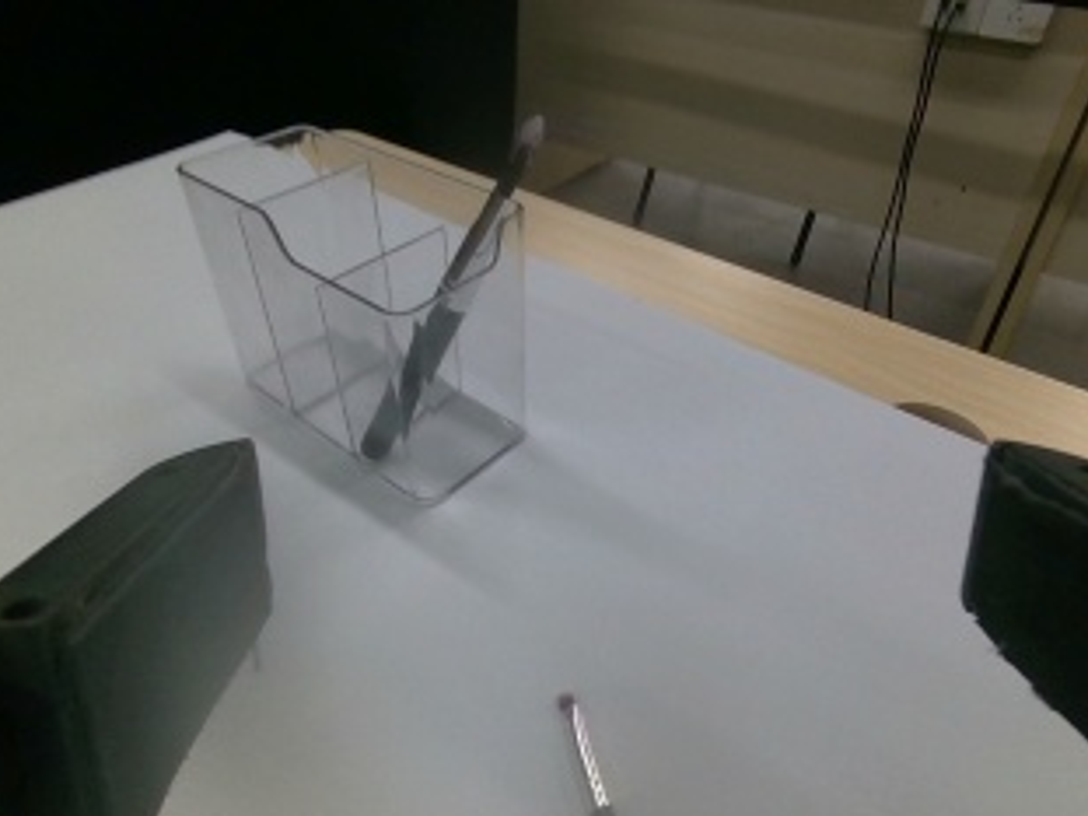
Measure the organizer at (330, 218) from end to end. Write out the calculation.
Actual size ≈ 15.1 cm
Edges: (331, 135), (447, 495)
Size in the image = √((447 − 331)² + (495 − 135)²) = 378 px
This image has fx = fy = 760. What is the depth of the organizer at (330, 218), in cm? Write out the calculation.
Depth = focal length × actual size ÷ size in the image = 760 × 15.1 ÷ 378 = 30.4 cm
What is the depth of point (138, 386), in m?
0.344
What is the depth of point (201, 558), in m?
0.074
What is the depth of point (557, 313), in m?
0.386
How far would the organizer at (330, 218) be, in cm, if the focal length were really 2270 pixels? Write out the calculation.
Depth = focal length × actual size ÷ size in the image = 2270 × 15.1 ÷ 378 = 90.7 cm
